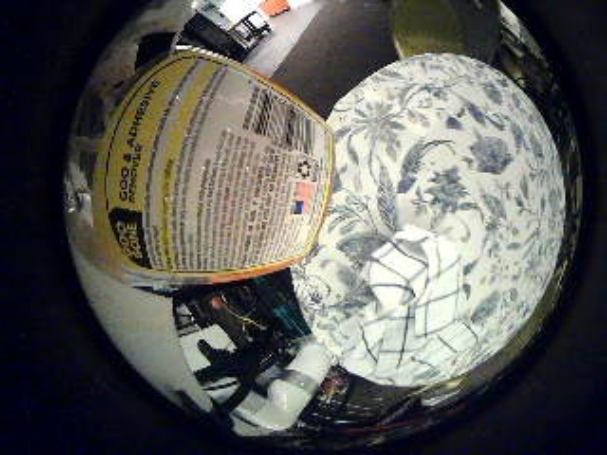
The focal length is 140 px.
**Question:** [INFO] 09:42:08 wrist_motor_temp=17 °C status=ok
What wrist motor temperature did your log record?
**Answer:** The log recorded a wrist motor temperature of 17 °C.

**Question:** Looking at this photo, what's the depth of the spot @ x=412, y=292 (cm)? A rough figure will do. Answer in JSON.
**Answer:** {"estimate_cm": 12}

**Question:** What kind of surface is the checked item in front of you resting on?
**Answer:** It is resting on a pale surface with a grey floral and leaf pattern.

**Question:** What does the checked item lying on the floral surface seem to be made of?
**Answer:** Fabric, like a cloth

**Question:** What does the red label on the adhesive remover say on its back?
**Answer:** The label is yellow and white, not red; it has directions in small print

